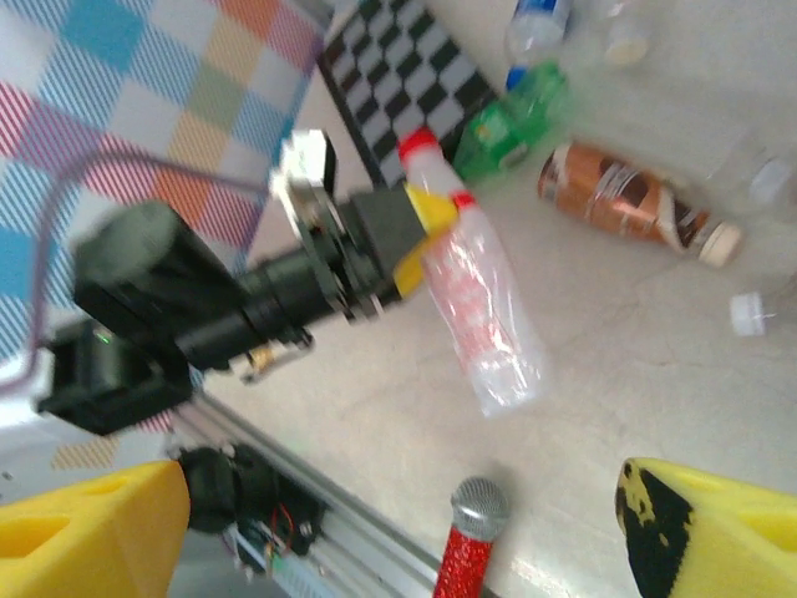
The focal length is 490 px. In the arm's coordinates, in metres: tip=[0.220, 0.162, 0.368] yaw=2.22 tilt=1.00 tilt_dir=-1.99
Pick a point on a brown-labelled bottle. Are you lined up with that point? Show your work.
Brown-labelled bottle: pixel (623, 199)
Going straight down, the gripper lands at: (689, 488)
Error right in the picture ~ 0.004 m
Error up in the picture ~ 0.218 m
Picture right, in the arm's axes = (cos(yaw), sin(yaw)) = (cos(2.22), sin(2.22)) = (-0.605, 0.797)
Picture up, in the arm's axes = (-sin(yaw), cos(yaw)) = (-0.797, -0.605)
Move = error right * picture right + error up * picture up = 0.004 * (-0.605, 0.797) + 0.218 * (-0.797, -0.605) = (-0.176, -0.129) m
Goal = tip + move = (0.220, 0.162) + (-0.176, -0.129) = (0.044, 0.033) m
Distance to move = sqrt((-0.176)**2 + (-0.129)**2) = 0.218 m
Lined up (within 0.02 m)? 0.218 >= 0.02, so no
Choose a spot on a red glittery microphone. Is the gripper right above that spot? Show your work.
Red glittery microphone: pixel (475, 536)
Going straight down, the gripper lands at: (689, 488)
Error right in the picture ~ -0.163 m
Error up in the picture ~ -0.036 m
Picture right, in the arm's axes = (cos(yaw), sin(yaw)) = (cos(2.22), sin(2.22)) = (-0.605, 0.797)
Picture up, in the arm's axes = (-sin(yaw), cos(yaw)) = (-0.797, -0.605)
Move = error right * picture right + error up * picture up = -0.163 * (-0.605, 0.797) + (-0.036) * (-0.797, -0.605) = (0.127, -0.108) m
Goal = tip + move = (0.220, 0.162) + (0.127, -0.108) = (0.347, 0.054) m
Distance to move = sqrt(0.127**2 + (-0.108)**2) = 0.167 m
Lined up (within 0.02 m)? 0.167 >= 0.02, so no
